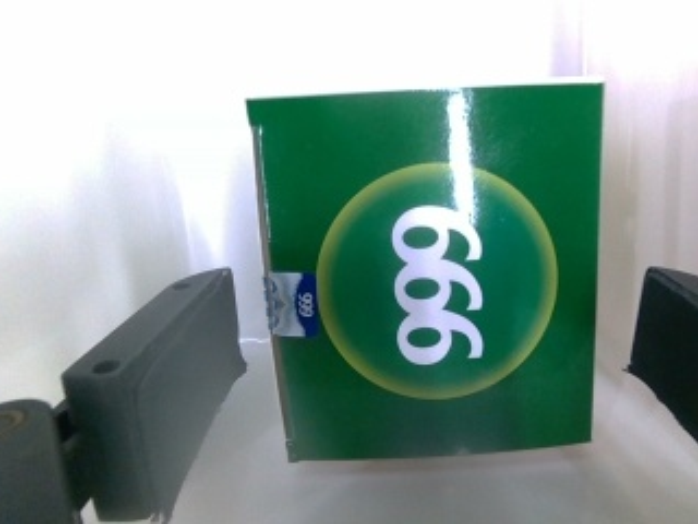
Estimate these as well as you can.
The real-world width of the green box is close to 0.071 m.
